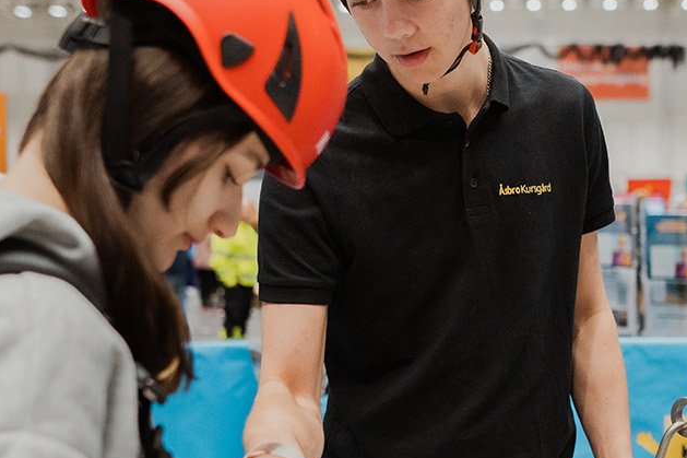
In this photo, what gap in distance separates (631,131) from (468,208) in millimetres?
15976

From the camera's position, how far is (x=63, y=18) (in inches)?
694

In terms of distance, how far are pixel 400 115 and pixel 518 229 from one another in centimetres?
26

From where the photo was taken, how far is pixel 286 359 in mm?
1525

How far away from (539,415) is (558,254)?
0.27 meters

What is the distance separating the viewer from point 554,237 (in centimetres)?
160

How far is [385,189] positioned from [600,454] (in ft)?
1.93

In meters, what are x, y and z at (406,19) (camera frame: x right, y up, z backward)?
(0.10, 0.32, -1.52)

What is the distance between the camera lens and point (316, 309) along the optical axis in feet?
5.07

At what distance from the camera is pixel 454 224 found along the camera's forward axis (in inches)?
60.8

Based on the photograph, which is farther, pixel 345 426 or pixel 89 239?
pixel 345 426

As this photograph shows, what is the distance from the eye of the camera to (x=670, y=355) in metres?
3.41

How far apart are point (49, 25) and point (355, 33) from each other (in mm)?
5443

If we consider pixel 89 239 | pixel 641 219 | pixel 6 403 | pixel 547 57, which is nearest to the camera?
pixel 6 403

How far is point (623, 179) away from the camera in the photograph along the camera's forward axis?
16.4 m

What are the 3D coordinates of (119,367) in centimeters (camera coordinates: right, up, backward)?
(-19, -12, -88)

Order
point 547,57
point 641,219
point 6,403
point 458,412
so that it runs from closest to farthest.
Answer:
point 6,403, point 458,412, point 641,219, point 547,57

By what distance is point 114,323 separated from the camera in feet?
3.32

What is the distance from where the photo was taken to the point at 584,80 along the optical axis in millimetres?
16516

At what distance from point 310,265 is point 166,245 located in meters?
0.47

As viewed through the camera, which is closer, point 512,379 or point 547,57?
point 512,379

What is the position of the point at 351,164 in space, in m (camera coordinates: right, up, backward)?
(0.01, 0.10, -1.57)

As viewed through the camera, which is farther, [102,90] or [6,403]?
[102,90]
